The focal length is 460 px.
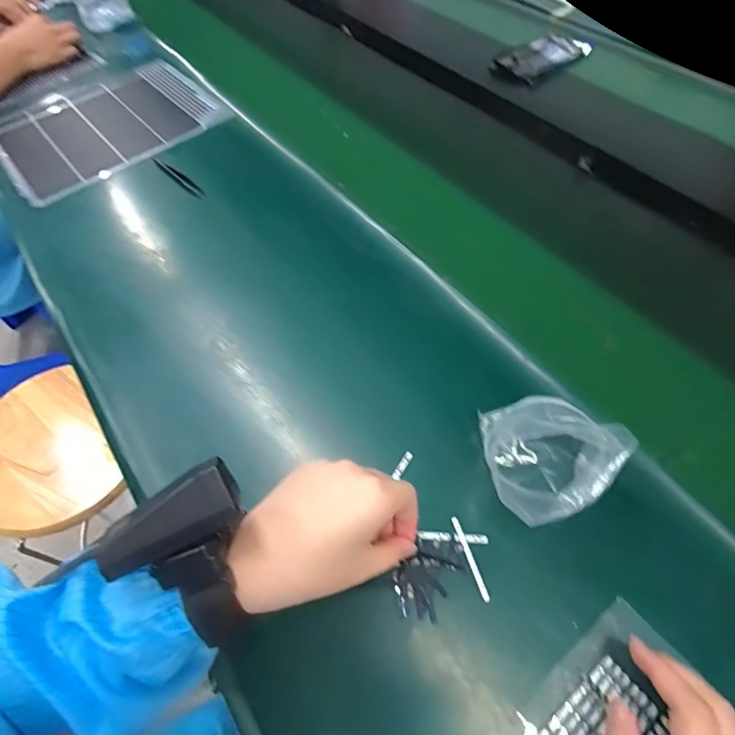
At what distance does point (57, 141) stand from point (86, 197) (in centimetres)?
22.0

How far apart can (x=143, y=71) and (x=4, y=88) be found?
0.750 feet

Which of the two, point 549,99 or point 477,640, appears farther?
point 549,99

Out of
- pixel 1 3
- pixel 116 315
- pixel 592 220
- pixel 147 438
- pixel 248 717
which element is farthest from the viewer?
pixel 1 3

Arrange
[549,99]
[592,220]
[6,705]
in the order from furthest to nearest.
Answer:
[549,99] → [592,220] → [6,705]

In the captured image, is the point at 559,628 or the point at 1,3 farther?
the point at 1,3

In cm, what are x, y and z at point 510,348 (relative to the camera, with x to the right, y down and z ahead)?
(13.6, -1.8, 43.6)

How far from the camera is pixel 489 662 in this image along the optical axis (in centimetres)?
31.0

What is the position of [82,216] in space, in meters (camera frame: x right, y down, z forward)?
(-0.363, -0.192, 0.584)

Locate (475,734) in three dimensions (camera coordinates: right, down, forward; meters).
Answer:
(0.068, 0.232, 0.290)

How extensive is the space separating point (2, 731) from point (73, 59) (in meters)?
1.006

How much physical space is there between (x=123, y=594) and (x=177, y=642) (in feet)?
0.126

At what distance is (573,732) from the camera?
0.287m

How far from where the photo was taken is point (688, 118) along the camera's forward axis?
26.47 inches

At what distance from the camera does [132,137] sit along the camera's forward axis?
0.750 metres

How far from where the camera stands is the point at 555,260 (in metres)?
0.708

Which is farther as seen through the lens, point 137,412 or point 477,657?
point 137,412

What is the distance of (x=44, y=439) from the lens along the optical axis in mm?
743

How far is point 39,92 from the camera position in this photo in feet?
2.460

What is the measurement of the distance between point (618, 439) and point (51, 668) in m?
0.358

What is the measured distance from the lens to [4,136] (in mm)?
692

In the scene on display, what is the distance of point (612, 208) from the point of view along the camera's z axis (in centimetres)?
63.4

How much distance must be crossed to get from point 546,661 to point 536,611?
29mm
